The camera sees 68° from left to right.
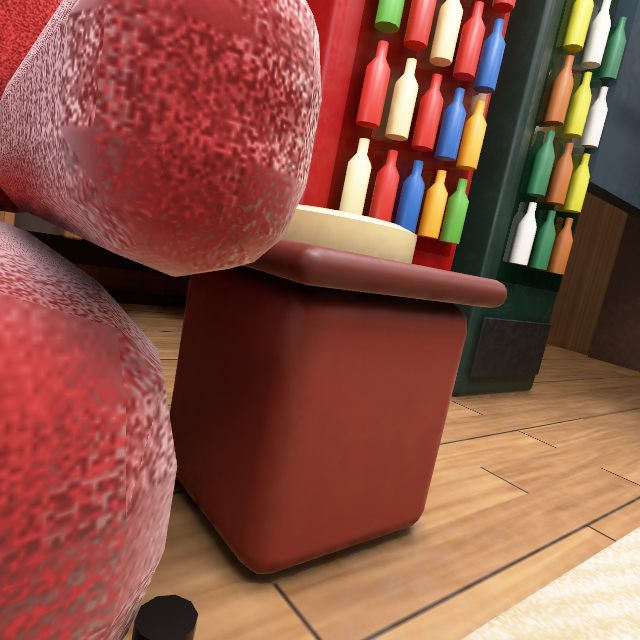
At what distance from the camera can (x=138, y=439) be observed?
0.381 m

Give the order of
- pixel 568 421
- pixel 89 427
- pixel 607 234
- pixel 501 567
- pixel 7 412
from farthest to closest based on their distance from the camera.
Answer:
pixel 607 234 > pixel 568 421 > pixel 501 567 > pixel 89 427 > pixel 7 412

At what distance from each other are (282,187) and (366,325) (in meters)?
0.347

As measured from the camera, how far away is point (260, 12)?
0.313m

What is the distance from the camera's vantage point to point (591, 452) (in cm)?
158.3

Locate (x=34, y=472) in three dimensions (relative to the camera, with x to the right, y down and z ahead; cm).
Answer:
(-18.7, 10.0, 30.9)

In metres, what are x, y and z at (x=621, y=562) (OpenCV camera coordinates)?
(0.575, 0.463, 0.902)

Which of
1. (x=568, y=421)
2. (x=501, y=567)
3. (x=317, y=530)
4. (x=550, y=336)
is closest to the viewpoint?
(x=317, y=530)

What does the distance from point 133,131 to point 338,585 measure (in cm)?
69.2

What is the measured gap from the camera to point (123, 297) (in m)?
2.561

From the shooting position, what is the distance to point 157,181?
31.3 centimetres

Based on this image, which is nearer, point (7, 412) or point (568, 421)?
point (7, 412)

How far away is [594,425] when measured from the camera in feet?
6.332

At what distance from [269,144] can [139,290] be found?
249.8 cm

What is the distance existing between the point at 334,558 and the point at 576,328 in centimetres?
425.2

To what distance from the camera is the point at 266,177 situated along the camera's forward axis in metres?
0.345

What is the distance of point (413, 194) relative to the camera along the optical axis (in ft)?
4.862

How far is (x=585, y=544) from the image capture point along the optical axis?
3.234 feet

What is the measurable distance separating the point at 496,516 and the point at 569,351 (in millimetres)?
3753

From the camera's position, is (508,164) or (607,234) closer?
(508,164)

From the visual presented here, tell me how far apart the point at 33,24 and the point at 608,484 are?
1.718 meters

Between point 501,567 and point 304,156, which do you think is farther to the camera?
point 501,567

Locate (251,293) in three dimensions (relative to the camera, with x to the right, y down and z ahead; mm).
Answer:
(-102, -40, 707)
